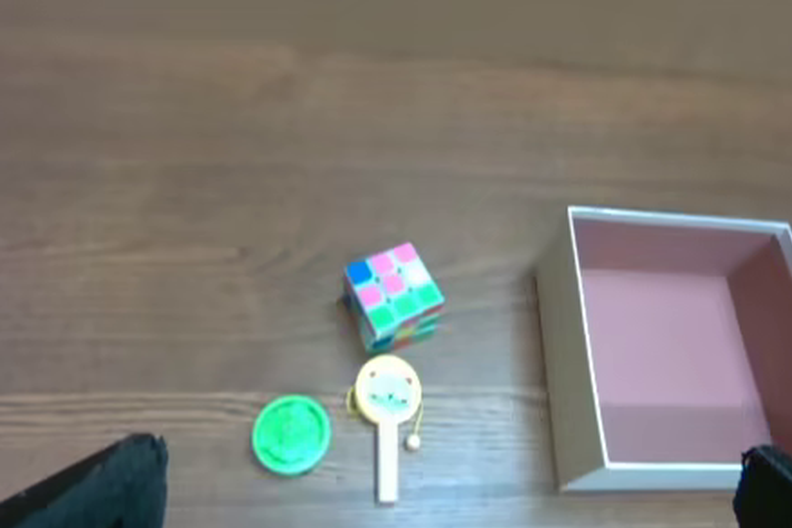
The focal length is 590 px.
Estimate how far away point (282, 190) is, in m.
0.522
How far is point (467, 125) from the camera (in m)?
0.596
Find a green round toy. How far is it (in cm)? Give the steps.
Position in the image: (293, 425)
Edge pixels: (291, 396), (291, 474)
Size in pixels = 474 − 396 = 78 px
Physical size ≈ 5.2 cm
Distance from the camera = focal length × physical size ÷ size in pixels = 590 × 5.2 ÷ 78 = 39.3 cm
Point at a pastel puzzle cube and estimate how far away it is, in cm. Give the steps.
Position in the image: (393, 299)
Edge pixels: (377, 253), (411, 343)
Size in pixels = √((411 − 377)² + (343 − 253)²) = 96 px
Physical size ≈ 7.3 cm
Distance from the camera = focal length × physical size ÷ size in pixels = 590 × 7.3 ÷ 96 = 44.9 cm
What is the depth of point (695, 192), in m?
0.603
